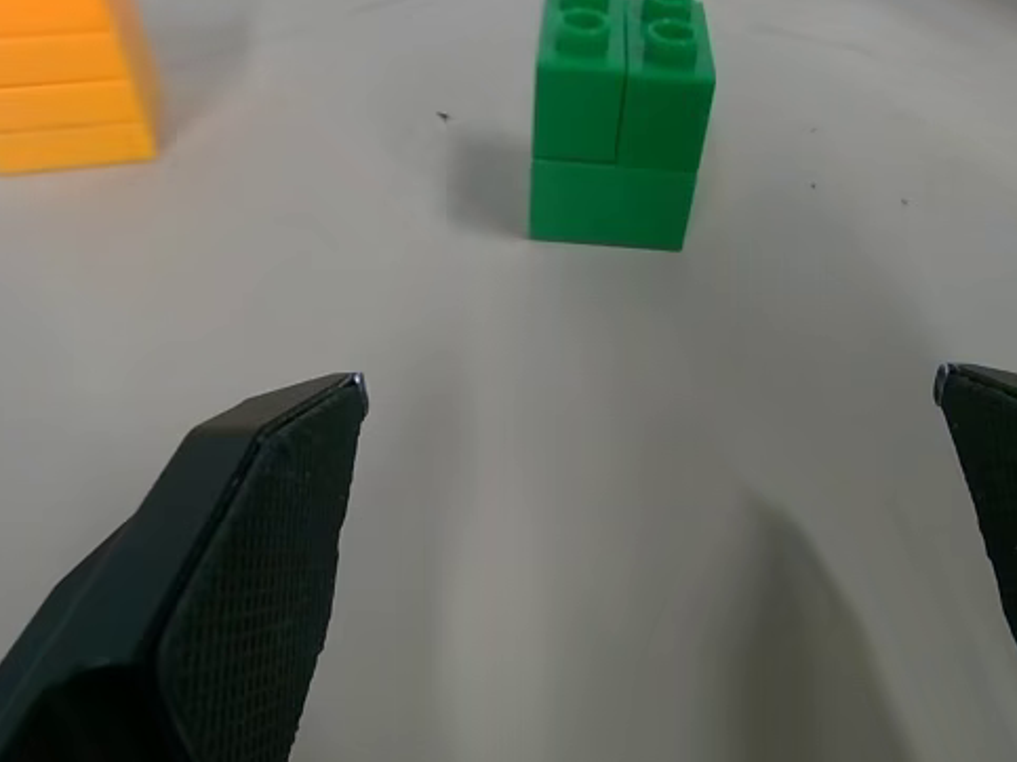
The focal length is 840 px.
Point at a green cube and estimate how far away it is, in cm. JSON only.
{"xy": [584, 38], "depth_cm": 14.3}
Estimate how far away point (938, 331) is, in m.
0.161
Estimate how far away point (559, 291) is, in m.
0.165
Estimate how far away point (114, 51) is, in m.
0.159
